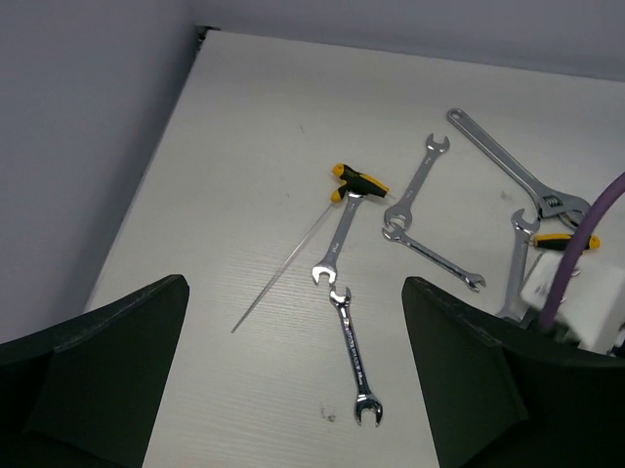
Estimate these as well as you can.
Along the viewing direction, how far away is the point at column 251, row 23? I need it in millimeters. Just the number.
640
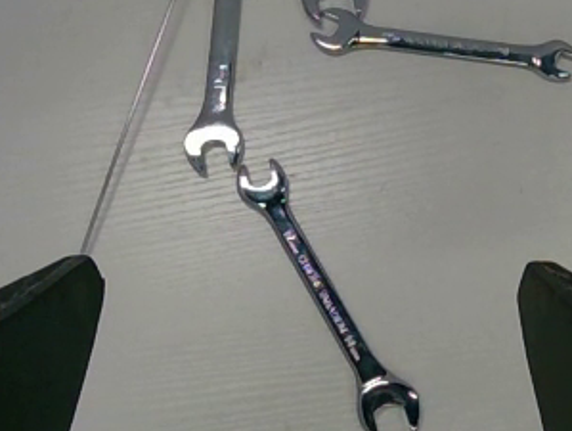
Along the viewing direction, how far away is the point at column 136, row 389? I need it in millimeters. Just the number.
359
